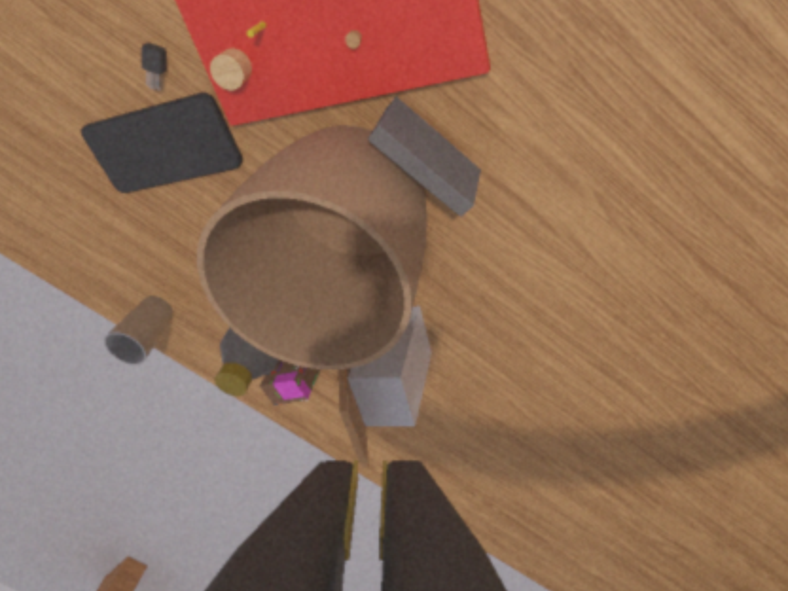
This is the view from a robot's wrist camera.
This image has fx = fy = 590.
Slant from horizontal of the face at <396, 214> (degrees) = 88
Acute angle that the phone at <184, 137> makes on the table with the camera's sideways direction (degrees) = 18
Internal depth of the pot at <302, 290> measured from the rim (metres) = 0.136
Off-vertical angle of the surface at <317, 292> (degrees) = 6
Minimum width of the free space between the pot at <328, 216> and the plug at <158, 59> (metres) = 0.113
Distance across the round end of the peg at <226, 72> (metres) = 0.026
